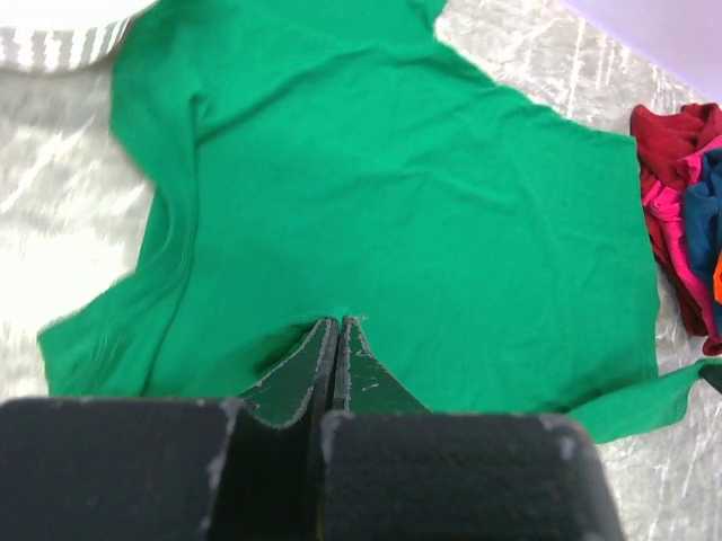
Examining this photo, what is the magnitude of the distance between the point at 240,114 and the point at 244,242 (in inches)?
3.46

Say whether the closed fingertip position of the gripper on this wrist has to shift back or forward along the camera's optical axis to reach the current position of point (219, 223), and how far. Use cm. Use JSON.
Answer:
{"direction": "forward", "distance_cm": 13.4}

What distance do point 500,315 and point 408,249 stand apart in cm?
11.1

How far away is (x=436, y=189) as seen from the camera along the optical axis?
0.377m

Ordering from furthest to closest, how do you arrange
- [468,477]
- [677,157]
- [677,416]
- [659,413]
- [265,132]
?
[677,157] → [677,416] → [659,413] → [265,132] → [468,477]

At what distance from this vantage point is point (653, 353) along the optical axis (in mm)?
510

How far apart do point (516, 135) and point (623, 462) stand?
357mm

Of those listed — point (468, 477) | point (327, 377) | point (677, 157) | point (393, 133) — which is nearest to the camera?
point (468, 477)

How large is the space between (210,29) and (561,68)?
1.299ft

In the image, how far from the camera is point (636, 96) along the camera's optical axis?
0.577m

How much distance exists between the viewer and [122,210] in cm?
25.9

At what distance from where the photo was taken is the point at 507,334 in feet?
1.304

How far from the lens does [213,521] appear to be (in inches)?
1.34

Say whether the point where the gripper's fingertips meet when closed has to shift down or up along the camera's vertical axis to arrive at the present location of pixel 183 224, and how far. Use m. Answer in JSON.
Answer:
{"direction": "up", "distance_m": 0.047}

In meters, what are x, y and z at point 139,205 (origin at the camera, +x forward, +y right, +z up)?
(0.264, -0.132, 0.041)

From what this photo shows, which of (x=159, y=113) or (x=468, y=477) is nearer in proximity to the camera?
(x=468, y=477)

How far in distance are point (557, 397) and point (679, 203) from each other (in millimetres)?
274

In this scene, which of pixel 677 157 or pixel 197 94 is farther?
pixel 677 157

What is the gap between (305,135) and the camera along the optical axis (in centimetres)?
32.3

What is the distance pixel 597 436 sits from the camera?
1.408 feet

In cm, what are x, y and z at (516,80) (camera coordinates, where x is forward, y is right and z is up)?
(45.7, 16.4, 20.1)

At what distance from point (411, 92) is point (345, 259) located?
0.164 meters

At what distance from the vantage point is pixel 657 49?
0.596 m

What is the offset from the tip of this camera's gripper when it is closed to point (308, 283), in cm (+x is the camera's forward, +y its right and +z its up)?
(16.1, -3.0, 1.1)

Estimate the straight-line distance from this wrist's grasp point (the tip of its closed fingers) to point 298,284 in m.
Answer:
0.161

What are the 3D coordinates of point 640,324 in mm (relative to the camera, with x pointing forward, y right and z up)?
(501, 322, -58)

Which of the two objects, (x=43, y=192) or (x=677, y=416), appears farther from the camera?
(x=677, y=416)
